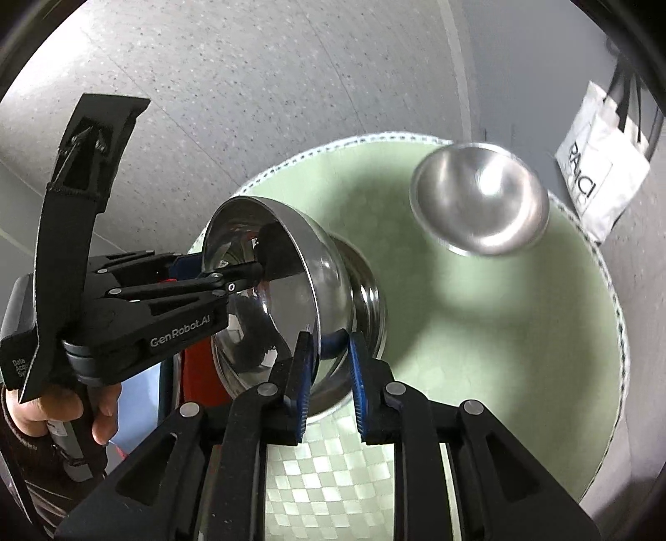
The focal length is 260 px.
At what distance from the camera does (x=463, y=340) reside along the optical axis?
0.580 feet

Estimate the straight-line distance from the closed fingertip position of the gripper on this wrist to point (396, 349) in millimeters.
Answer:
87

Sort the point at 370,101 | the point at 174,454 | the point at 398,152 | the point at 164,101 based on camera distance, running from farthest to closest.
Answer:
the point at 370,101
the point at 164,101
the point at 398,152
the point at 174,454

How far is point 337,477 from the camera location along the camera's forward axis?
0.17 meters

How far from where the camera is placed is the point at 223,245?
18.2cm

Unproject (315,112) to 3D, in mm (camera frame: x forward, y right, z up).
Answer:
(839, -53, 622)

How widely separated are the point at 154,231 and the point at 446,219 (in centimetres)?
119.4

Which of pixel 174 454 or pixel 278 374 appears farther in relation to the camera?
pixel 278 374

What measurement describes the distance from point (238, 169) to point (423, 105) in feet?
2.82

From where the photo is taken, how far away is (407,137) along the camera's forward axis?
0.920 feet

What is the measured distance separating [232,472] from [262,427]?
0.02 meters

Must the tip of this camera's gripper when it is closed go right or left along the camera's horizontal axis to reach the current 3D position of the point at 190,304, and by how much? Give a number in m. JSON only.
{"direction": "left", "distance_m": 0.070}

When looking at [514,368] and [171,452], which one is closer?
[171,452]

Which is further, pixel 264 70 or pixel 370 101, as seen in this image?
pixel 370 101

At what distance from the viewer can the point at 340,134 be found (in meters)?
0.95

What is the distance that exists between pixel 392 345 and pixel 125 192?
1.13 m

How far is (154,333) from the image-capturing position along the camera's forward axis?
92mm

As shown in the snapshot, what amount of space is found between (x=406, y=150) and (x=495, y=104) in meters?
1.00

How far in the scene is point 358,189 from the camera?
28.5 centimetres

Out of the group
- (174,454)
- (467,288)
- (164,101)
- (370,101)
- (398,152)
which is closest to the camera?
(174,454)

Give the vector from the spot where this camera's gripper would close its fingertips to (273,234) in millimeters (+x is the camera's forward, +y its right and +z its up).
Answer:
(46, -40, 65)

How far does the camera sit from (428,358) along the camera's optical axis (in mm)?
183

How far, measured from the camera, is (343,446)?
177 millimetres

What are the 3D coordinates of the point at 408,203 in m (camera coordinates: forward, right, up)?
(0.250, 0.082, 0.076)

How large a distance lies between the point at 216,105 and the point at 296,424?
963 millimetres

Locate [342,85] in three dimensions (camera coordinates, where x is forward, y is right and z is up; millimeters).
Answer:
(773, 51, 714)

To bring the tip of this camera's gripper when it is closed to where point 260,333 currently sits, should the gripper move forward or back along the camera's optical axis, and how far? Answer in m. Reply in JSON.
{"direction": "forward", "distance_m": 0.063}
